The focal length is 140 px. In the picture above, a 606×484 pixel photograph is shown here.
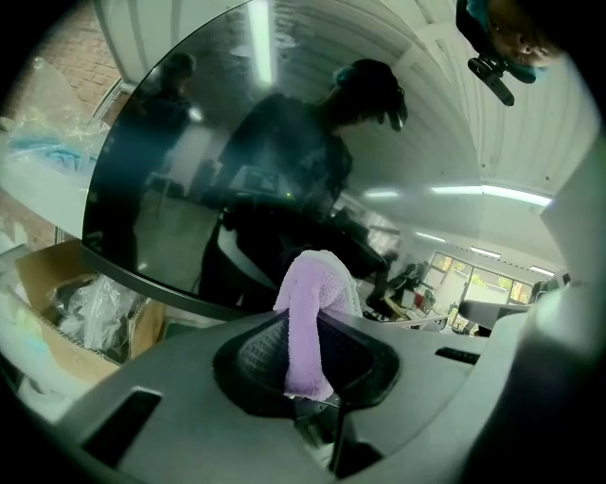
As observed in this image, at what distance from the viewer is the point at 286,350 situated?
0.293 ft

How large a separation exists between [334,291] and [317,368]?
0.188ft

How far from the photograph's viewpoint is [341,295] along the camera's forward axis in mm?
103

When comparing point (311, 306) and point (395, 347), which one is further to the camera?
point (311, 306)

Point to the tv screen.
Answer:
(170, 160)

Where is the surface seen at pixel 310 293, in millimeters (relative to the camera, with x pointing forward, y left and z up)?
(94, -5, -36)

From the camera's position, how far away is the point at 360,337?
6.2cm

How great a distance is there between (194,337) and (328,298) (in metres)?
0.086

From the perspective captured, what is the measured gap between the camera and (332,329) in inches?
3.02

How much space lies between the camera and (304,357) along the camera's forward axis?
0.269ft

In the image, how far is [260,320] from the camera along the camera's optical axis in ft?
0.263

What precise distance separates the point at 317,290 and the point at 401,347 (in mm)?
61

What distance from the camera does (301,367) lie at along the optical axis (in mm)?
81

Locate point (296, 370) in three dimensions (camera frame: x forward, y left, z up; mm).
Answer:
(81, 4, -92)

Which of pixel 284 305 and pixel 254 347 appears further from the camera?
pixel 284 305

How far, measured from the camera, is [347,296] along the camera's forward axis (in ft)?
0.340
